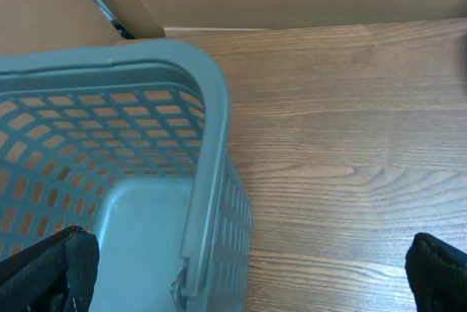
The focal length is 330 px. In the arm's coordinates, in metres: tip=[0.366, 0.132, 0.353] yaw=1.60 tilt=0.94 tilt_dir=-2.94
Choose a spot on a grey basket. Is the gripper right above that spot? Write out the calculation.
Grey basket: at (71, 144)
Spot straight below the gripper: (311, 285)
Offset right in the picture ≈ -0.272 m
Offset up in the picture ≈ 0.152 m
Picture right, in the arm's axes = (cos(yaw), sin(yaw)) = (cos(1.60), sin(1.60)) = (-0.029, 1.000)
Picture up, in the arm's axes = (-sin(yaw), cos(yaw)) = (-1.000, -0.029)
Move = offset right * picture right + offset up * picture up = -0.272 * (-0.029, 1.000) + 0.152 * (-1.000, -0.029) = (-0.144, -0.276) m
Target = tip + move = (0.366, 0.132) + (-0.144, -0.276) = (0.222, -0.144) m
Length of the move = sqrt((-0.144)^2 + (-0.276)^2) = 0.311 m
Lined up (within 0.02 m)? 0.311 >= 0.02, so no
